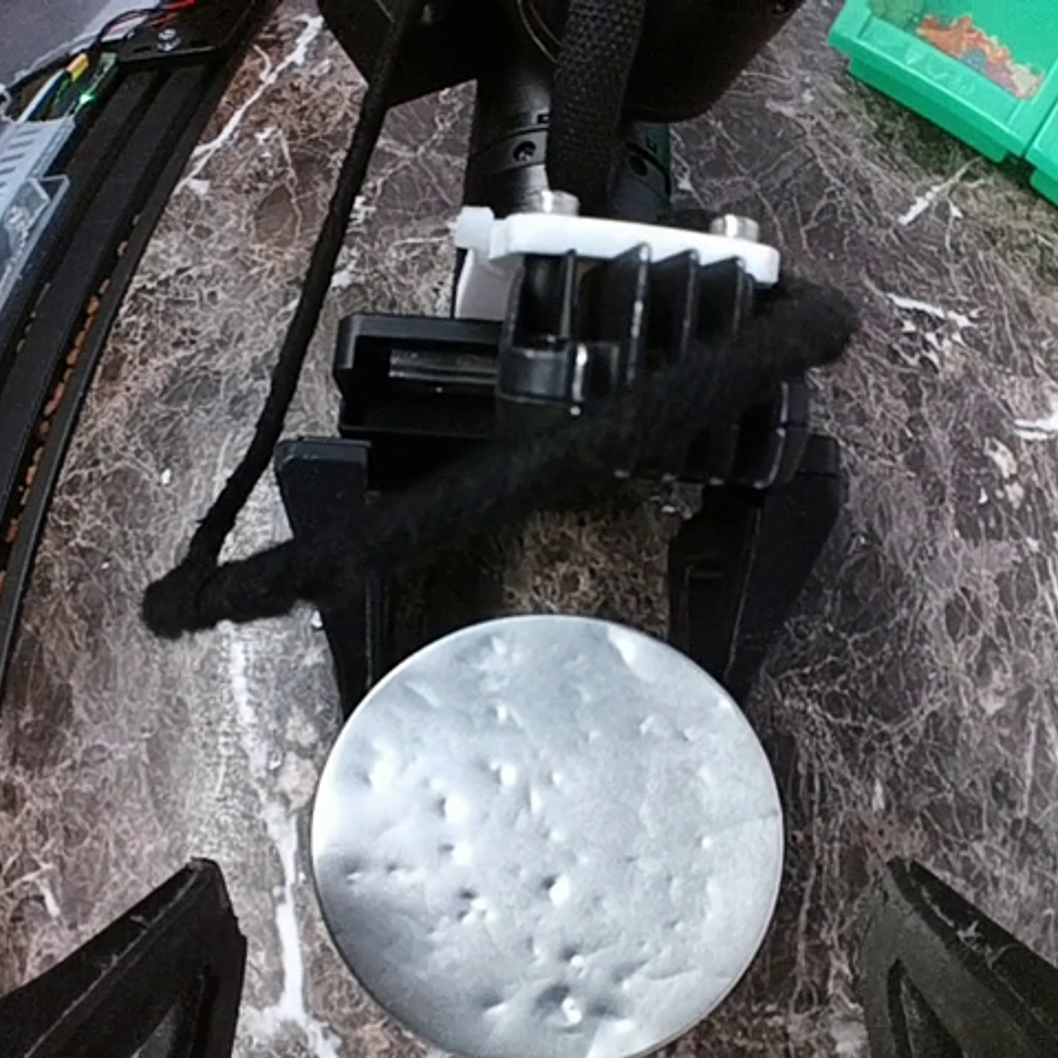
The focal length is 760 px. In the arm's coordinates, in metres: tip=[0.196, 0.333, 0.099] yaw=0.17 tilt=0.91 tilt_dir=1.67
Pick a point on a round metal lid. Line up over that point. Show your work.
Round metal lid: at (547, 843)
Where the gripper would land: (538, 907)
Offset right in the image ≈ 0.001 m
Offset up in the image ≈ 0.011 m
Image right, in the arm's axes = (cos(yaw), sin(yaw)) = (cos(0.17), sin(0.17)) = (0.986, 0.169)
Image up, in the arm's axes = (-sin(yaw), cos(yaw)) = (-0.169, 0.986)
Move = offset right × image right + offset up × image up = 0.001 × (0.986, 0.169) + 0.011 × (-0.169, 0.986) = (-0.001, 0.011) m
Target = tip + move = (0.196, 0.333) + (-0.001, 0.011) = (0.195, 0.344) m
Length of the move = √((-0.001)² + 0.011²) = 0.011 m
Lined up to begin with (within 0.02 m)? 0.011 < 0.02, so yes
